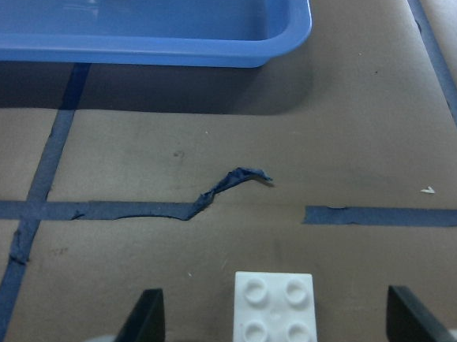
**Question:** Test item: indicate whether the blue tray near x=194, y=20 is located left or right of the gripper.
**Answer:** For the blue tray near x=194, y=20, it's left.

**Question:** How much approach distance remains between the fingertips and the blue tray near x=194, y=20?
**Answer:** 121 mm more.

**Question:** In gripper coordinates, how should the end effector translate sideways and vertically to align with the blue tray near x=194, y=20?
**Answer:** The gripper should go 49 mm left and 149 mm up.

